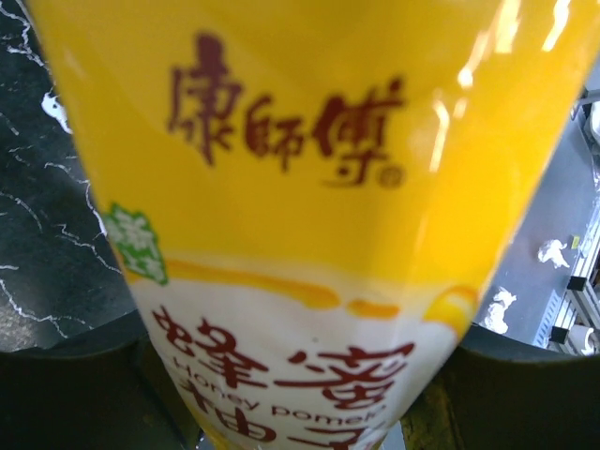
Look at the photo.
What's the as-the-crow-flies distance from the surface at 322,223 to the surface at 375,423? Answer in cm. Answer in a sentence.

The actual distance between the surface at 322,223 and the surface at 375,423 is close to 4.8 cm.

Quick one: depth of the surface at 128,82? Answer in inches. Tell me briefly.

The surface at 128,82 is at a depth of 1.8 in.

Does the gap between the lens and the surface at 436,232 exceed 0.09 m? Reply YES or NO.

NO

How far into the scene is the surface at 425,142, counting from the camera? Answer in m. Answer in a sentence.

Measured from the camera, the surface at 425,142 is 0.044 m away.

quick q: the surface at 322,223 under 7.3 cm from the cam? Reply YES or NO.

YES

